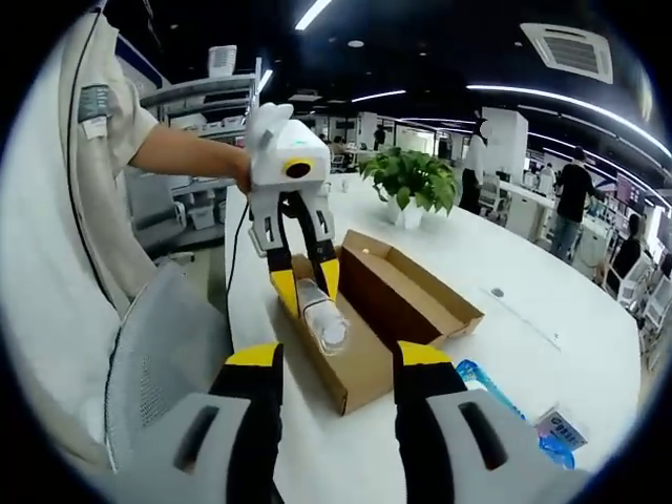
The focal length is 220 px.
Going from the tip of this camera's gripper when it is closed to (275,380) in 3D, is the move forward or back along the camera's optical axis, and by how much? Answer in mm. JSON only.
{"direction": "back", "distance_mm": 54}

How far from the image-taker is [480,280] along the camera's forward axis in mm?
504

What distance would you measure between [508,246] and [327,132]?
6701 mm

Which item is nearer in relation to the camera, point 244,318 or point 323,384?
point 323,384

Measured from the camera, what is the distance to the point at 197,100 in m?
2.434

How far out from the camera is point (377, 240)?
53.4 cm

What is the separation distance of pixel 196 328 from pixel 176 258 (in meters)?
2.145

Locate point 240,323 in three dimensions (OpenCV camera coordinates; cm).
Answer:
(-18.3, 14.4, 37.6)

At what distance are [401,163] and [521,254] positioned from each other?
1.936 feet

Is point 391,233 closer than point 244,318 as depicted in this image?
No

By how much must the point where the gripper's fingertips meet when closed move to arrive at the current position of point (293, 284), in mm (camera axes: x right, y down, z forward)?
(-52, -22, 73)

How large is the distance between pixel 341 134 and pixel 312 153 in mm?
7000

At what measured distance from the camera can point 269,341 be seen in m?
0.345

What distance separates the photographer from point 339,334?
14.8cm

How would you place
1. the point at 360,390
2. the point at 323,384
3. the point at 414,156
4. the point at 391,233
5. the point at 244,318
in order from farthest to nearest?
the point at 391,233 → the point at 414,156 → the point at 244,318 → the point at 323,384 → the point at 360,390

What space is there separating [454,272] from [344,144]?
20.671ft

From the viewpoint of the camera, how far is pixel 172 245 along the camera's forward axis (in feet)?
6.260

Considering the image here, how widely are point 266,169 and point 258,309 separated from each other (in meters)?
0.321

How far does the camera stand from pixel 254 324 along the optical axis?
37.7 cm

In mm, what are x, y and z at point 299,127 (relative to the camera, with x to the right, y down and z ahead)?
(-33, -109, 177)

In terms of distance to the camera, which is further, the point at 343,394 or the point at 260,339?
the point at 260,339

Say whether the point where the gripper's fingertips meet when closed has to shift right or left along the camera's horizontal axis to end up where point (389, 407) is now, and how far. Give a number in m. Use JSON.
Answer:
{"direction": "right", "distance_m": 0.061}

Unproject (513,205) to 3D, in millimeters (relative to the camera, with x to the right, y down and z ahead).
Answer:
(2450, -597, 2294)

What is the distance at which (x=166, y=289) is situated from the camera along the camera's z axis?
0.797 feet

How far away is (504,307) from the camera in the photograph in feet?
1.334

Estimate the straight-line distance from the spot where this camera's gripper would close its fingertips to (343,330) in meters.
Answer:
0.023

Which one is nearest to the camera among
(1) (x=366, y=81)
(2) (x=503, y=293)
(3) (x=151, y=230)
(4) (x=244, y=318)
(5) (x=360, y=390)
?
(5) (x=360, y=390)
